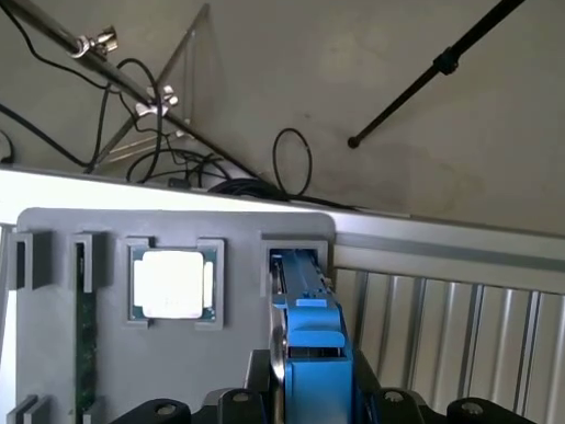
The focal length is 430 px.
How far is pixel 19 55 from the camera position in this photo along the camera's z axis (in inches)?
43.43

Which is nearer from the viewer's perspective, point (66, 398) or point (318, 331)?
point (318, 331)

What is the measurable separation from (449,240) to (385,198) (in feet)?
2.844

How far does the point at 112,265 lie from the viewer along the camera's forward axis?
0.280m

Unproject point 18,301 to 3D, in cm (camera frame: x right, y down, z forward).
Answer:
(-17.3, 5.9, 27.9)

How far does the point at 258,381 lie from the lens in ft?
0.369

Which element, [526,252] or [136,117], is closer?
[526,252]

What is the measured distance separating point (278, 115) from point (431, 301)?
900 mm

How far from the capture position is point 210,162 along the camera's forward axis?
1.070 meters

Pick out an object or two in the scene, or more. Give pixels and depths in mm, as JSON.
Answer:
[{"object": "grey holder", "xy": [238, 298], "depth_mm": 283}, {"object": "green memory stick", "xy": [86, 352], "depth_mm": 276}, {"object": "disk", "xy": [315, 363], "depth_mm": 116}, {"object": "square silver processor chip", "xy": [174, 284], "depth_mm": 270}]

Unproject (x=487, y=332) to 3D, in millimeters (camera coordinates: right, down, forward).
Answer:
(141, 83, 299)

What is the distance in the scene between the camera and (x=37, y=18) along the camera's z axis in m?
0.364

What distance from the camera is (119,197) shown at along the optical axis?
285mm

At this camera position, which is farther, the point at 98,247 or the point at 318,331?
the point at 98,247

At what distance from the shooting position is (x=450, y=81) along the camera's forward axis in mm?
1151

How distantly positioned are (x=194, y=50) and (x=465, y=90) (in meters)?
0.729

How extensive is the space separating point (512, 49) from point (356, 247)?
1.133 m

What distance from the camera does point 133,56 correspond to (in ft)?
3.656
